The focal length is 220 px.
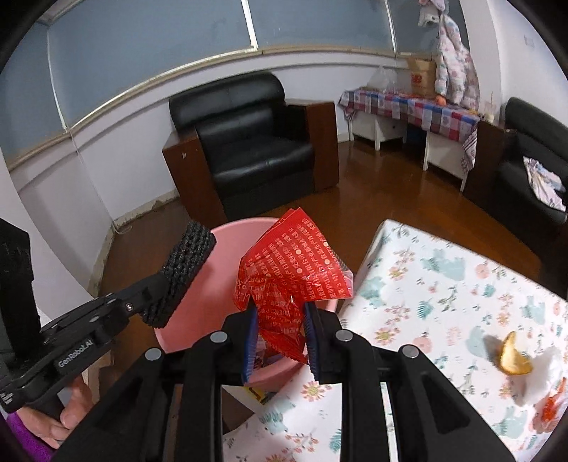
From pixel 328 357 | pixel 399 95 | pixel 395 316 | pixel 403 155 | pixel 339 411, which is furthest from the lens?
pixel 403 155

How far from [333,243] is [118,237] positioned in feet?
5.32

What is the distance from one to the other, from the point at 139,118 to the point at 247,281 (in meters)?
1.73

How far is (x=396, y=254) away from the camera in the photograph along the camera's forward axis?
0.26 m

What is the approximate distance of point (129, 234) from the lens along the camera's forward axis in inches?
55.44

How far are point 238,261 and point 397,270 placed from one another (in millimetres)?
234

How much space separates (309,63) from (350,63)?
1.516 ft

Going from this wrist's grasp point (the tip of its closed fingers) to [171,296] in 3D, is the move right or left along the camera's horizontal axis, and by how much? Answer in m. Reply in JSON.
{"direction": "left", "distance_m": 0.086}

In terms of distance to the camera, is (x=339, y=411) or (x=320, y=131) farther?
(x=320, y=131)

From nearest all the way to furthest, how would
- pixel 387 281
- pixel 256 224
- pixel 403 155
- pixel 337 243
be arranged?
pixel 387 281 < pixel 256 224 < pixel 337 243 < pixel 403 155

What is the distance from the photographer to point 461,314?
180mm

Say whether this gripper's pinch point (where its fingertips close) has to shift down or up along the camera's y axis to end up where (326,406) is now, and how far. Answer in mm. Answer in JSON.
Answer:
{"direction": "down", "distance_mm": 114}

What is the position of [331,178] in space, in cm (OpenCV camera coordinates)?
(29.7, -37.7, 126.4)

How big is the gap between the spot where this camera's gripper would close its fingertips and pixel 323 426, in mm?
134

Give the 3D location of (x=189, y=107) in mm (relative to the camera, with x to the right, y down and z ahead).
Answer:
(-616, -878, 1154)

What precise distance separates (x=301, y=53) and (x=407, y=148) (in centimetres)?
127.5

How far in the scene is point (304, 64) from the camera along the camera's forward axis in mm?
1352

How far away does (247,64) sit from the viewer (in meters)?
1.21

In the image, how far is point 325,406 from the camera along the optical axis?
0.505 feet

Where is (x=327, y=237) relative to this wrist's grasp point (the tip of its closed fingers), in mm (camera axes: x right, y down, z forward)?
(211, -51, 891)

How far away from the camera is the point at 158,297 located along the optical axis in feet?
0.46

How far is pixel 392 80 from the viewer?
4.294 ft

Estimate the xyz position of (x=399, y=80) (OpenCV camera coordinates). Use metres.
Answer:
(1.309, -1.792, 1.679)

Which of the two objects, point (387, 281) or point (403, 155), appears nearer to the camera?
point (387, 281)

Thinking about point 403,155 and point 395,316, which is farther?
point 403,155

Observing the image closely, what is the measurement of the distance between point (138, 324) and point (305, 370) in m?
0.98

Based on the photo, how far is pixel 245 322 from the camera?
0.09 metres
